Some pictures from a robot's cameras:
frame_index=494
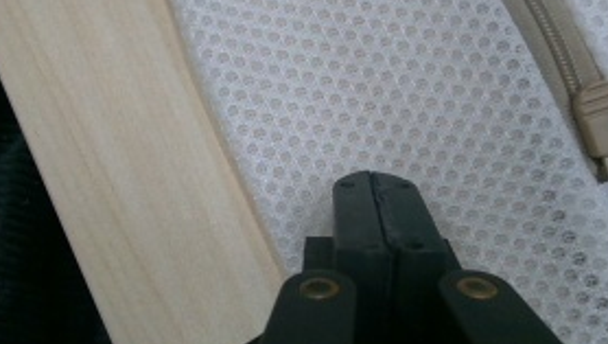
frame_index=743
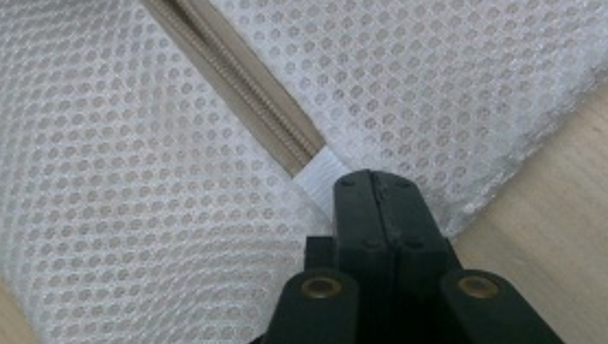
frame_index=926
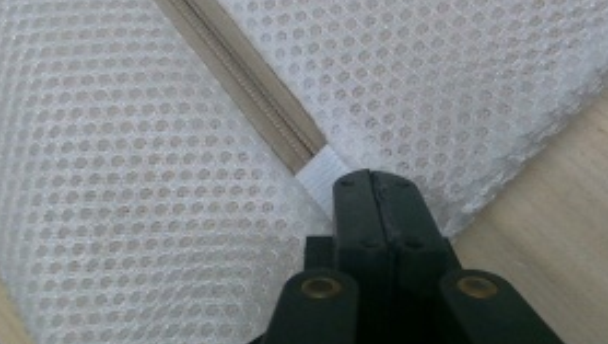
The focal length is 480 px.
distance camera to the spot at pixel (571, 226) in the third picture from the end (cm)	10.2
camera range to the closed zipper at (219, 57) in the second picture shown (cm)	12.4
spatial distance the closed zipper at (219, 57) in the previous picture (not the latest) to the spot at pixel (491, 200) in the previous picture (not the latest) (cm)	7.5
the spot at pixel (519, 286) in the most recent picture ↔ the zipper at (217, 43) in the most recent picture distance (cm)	9.3
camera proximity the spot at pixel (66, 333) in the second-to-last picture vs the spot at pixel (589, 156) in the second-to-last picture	spot at pixel (589, 156) in the second-to-last picture
